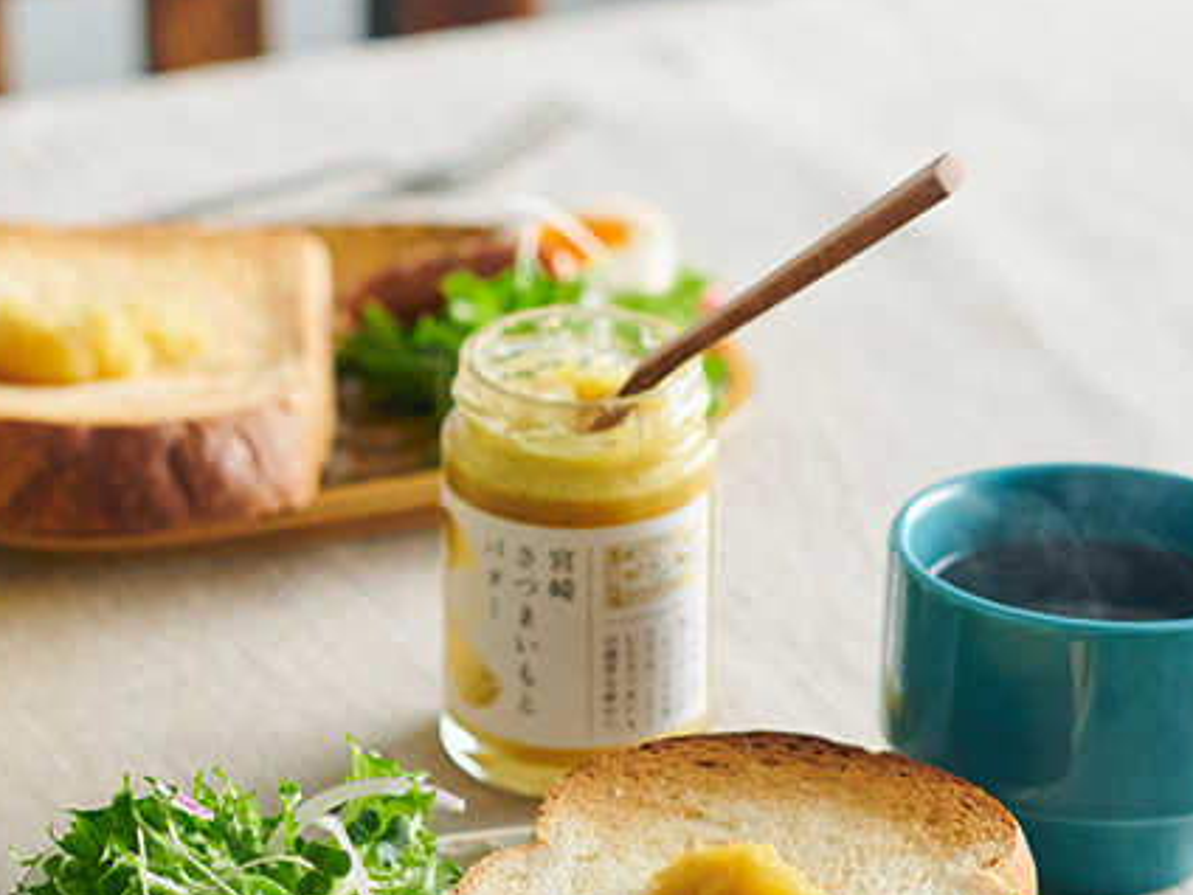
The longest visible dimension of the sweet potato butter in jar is 9.9cm.
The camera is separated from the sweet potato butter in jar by 75.9cm.
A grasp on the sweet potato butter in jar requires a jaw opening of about 5.5cm.
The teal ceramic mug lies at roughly 72.4cm from the camera.
